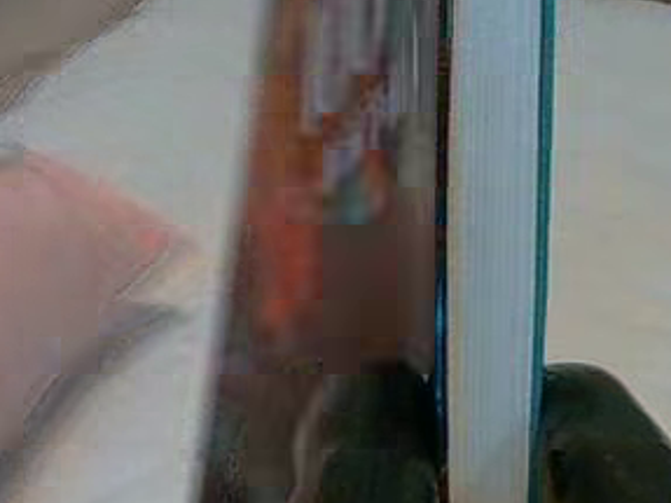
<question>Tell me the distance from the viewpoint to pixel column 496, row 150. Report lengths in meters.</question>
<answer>roughly 0.083 m</answer>
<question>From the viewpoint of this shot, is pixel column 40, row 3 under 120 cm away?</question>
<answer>yes</answer>
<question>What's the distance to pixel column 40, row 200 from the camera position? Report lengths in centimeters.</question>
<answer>roughly 33.9 cm</answer>
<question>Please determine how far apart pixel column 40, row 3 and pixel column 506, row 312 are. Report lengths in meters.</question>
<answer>roughly 0.797 m</answer>
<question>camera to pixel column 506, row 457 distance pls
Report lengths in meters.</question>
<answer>roughly 0.078 m</answer>
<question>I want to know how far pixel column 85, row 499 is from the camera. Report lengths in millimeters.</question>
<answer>roughly 331 mm</answer>
